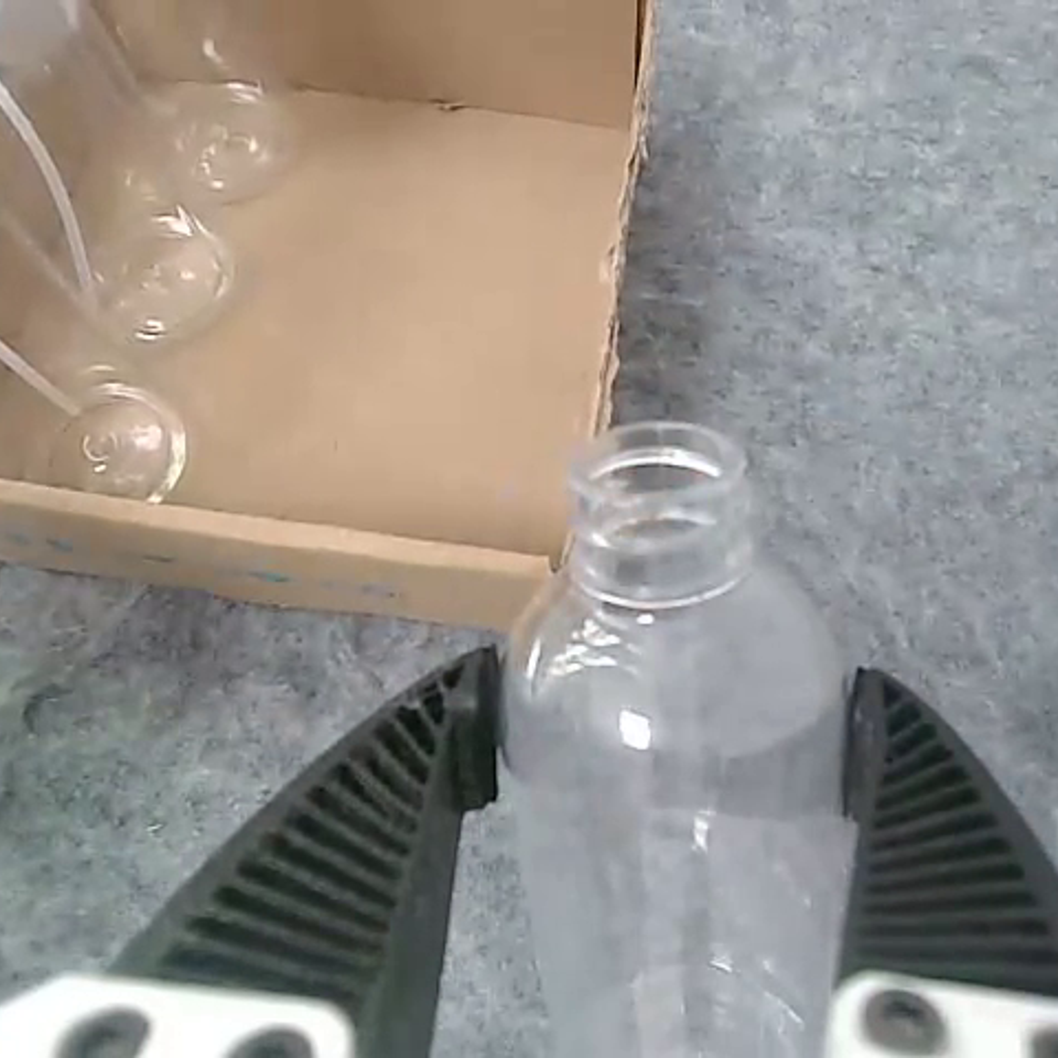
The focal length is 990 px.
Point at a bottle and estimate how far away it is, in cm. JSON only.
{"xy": [673, 677], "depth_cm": 12.5}
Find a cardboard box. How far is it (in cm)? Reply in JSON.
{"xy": [404, 375], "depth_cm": 28.1}
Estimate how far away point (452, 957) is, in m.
0.221
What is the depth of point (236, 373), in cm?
27.8
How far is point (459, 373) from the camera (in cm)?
28.2
